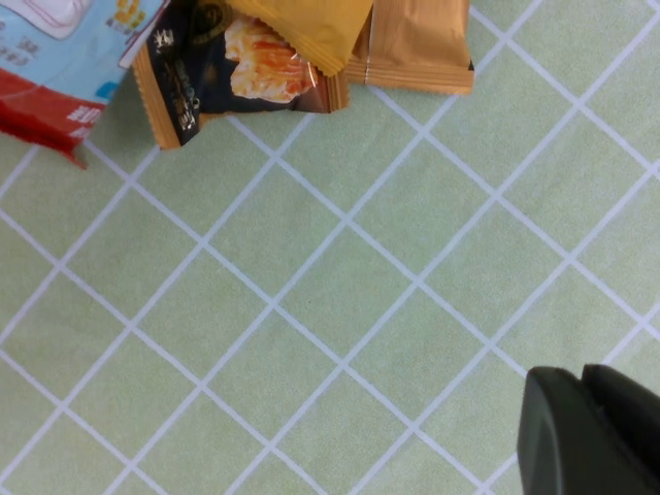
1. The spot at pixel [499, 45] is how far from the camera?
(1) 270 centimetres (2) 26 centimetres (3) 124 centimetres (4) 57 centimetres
(2) 26 centimetres
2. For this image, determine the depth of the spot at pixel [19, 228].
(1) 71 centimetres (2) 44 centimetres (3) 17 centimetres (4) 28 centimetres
(4) 28 centimetres
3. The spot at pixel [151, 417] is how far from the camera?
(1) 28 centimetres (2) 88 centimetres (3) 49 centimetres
(1) 28 centimetres
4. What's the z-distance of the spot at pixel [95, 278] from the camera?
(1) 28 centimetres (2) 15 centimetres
(1) 28 centimetres
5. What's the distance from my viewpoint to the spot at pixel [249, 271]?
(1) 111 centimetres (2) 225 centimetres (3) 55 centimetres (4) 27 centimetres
(4) 27 centimetres
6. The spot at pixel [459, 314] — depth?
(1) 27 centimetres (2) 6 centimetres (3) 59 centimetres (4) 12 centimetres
(1) 27 centimetres
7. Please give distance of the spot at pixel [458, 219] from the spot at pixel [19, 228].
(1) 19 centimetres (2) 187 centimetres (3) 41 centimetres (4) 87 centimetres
(1) 19 centimetres
